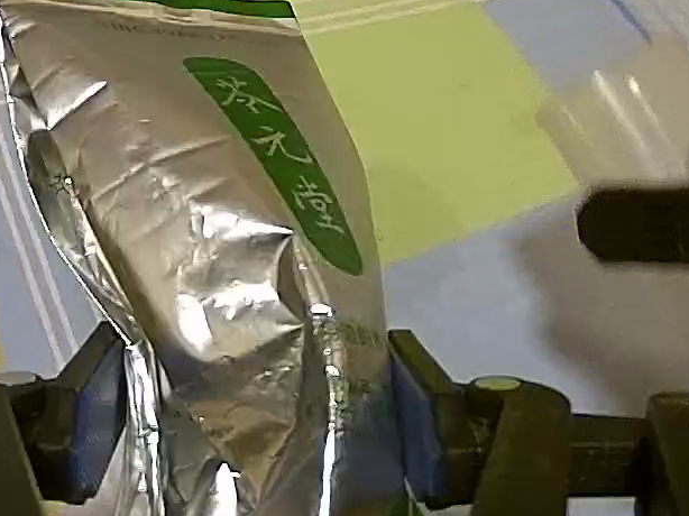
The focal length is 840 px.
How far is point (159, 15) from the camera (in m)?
0.175
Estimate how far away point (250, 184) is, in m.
0.144
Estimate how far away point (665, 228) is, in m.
0.165
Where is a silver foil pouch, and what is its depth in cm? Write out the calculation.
Position in the image: (184, 143)
Edge pixels: (88, 287), (371, 227)
Span in pixels = √((371 − 88)² + (287 − 227)²) = 289 px
Real span ≈ 5.1 cm
Depth = focal length × real span / span in pixels = 840 × 5.1 / 289 = 14.8 cm
